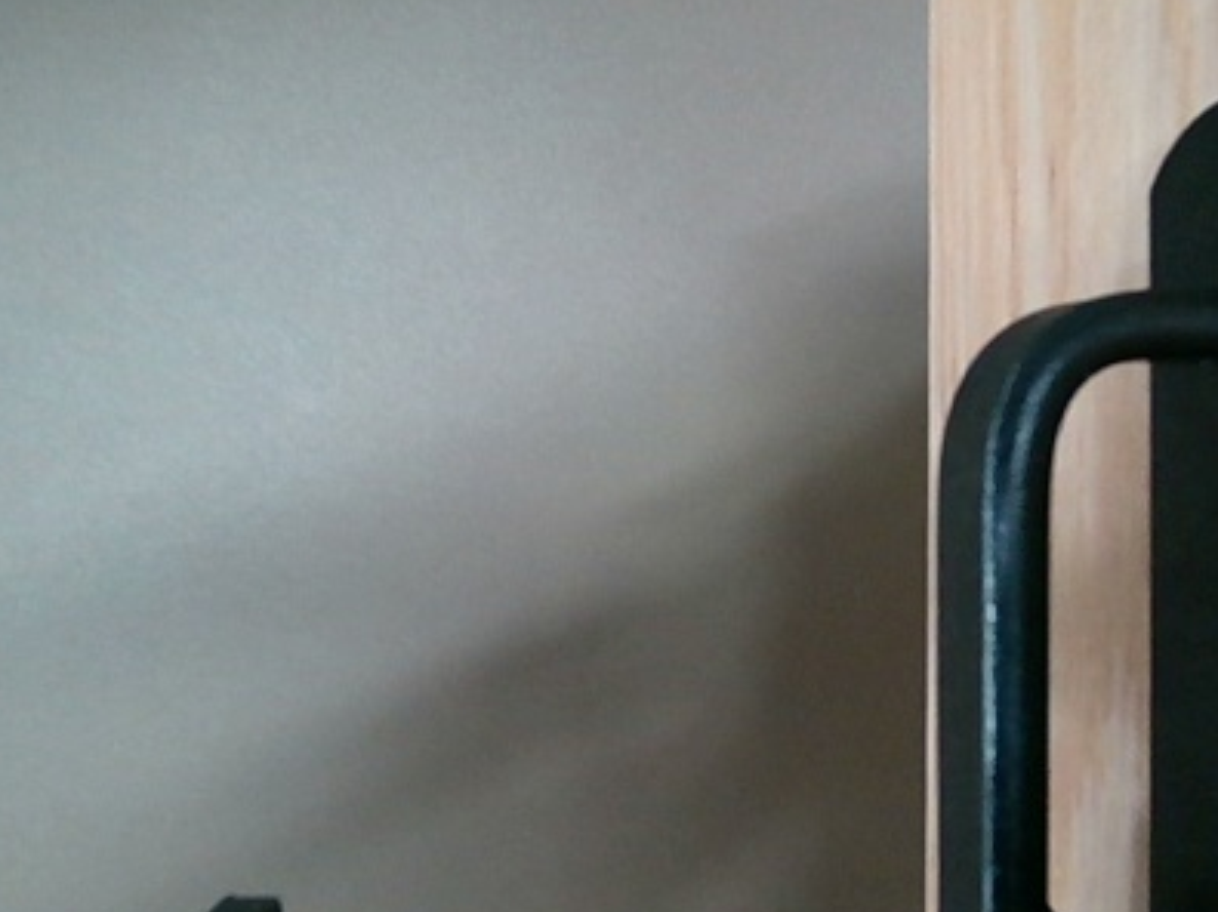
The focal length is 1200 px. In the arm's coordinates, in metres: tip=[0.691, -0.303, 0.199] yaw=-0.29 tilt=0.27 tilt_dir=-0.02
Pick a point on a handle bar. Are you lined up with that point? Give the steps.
Handle bar: at (991, 744)
Going straight down, the gripper lands at: (503, 606)
Gap right in the picture ≈ 0.025 m
Gap up in the picture ≈ 0.031 m, after correcting for the viewing angle (in raw pixels, the point is below the landing spot)
Picture right, in the arm's axes = (cos(yaw), sin(yaw)) = (cos(-0.29), sin(-0.29)) = (0.958, -0.286)
Picture up, in the arm's axes = (-sin(yaw), cos(yaw)) = (0.286, 0.958)
Move = gap right · picture right + gap up · picture up = 0.025 · (0.958, -0.286) + 0.031 · (0.286, 0.958) = (0.033, 0.023) m
Target = tip + move = (0.691, -0.303) + (0.033, 0.023) = (0.724, -0.280) m
Length of the move = √(0.033² + 0.023²) = 0.040 m
Lined up (within 0.02 m)? 0.040 ≥ 0.02, so no
